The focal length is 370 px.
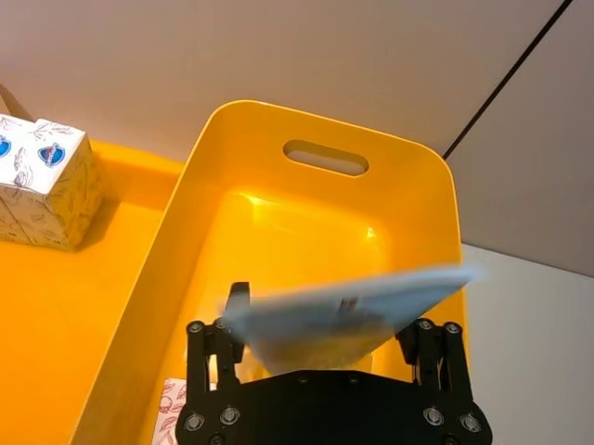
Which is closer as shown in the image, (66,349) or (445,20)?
(445,20)

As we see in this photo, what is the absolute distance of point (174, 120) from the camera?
337 millimetres

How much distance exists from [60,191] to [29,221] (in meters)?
0.045

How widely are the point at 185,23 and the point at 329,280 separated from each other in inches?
9.86

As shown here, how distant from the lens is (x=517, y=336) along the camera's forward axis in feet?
1.215

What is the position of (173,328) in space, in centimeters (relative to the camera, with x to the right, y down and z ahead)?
(-10.4, 8.8, 30.0)

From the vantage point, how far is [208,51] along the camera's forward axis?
26.9cm

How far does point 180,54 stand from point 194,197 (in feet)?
0.357

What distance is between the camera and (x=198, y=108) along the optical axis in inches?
12.59

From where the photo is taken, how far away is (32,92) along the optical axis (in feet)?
1.108

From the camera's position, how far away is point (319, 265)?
0.367 m

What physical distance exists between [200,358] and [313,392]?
47 mm

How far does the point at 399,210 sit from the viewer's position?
36.1cm

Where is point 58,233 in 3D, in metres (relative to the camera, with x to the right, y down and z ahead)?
(-0.193, 0.009, 0.290)

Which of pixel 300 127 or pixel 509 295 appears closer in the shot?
pixel 300 127

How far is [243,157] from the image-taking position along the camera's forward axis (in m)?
0.347

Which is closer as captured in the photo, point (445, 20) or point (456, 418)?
point (456, 418)
